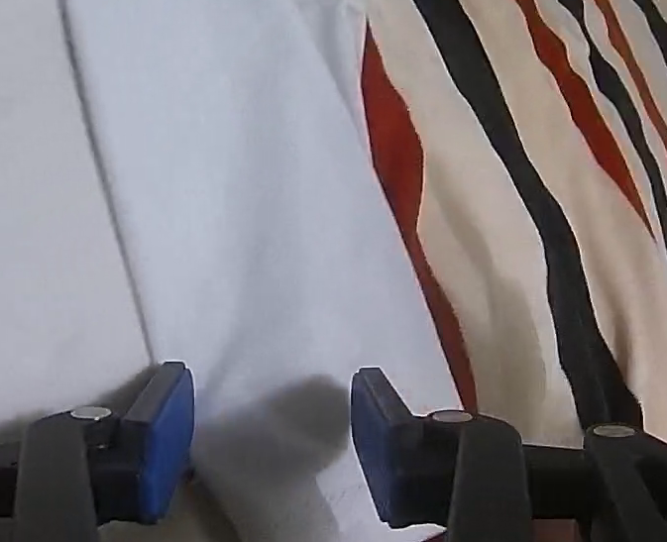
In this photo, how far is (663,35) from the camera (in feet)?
3.572

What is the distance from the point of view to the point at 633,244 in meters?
0.529

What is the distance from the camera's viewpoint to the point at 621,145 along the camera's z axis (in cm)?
67.3

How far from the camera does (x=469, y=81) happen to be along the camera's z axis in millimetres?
423

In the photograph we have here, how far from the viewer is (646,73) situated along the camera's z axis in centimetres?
96.2

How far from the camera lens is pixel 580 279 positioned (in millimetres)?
448
